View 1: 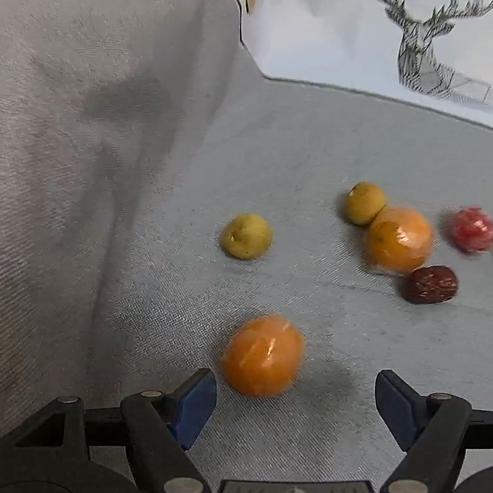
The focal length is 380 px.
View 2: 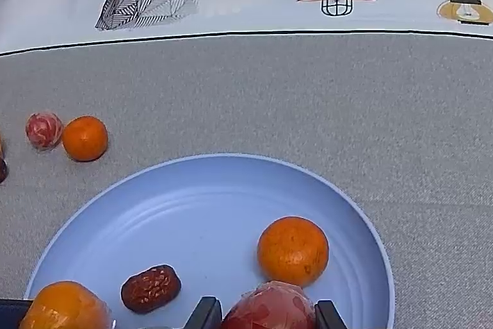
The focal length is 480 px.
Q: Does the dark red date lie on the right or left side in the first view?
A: right
